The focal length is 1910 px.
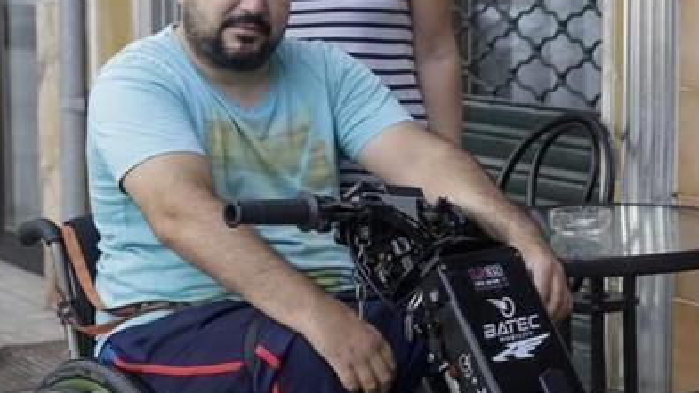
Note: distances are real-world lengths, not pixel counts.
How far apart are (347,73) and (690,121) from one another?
3.92 ft

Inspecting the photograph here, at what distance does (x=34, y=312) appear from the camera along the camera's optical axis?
25.9 feet

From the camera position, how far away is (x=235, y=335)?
3208mm

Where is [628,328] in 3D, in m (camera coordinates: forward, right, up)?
(4.16, 0.61, -0.29)

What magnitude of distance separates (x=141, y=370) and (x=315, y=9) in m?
1.19

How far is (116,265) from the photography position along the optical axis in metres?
3.47

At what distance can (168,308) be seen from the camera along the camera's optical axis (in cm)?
338

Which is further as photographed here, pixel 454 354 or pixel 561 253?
pixel 561 253

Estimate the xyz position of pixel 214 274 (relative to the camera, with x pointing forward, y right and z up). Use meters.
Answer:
(3.15, -0.22, -0.13)

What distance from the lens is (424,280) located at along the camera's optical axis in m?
2.94

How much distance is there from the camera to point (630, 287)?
4.07 meters

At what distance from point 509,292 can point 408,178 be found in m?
0.59

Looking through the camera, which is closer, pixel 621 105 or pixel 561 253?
pixel 561 253

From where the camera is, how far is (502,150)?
560cm

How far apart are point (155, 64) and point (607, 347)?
6.47 feet

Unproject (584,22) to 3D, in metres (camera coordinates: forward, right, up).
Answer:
(5.39, 0.66, 0.49)

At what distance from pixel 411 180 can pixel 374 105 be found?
7.1 inches

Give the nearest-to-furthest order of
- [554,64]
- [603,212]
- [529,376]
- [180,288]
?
1. [529,376]
2. [180,288]
3. [603,212]
4. [554,64]

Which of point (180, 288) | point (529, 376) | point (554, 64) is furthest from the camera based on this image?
point (554, 64)

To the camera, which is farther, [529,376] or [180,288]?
[180,288]

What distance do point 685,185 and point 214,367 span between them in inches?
66.6

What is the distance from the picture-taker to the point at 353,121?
3.55m

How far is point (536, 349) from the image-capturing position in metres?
2.90
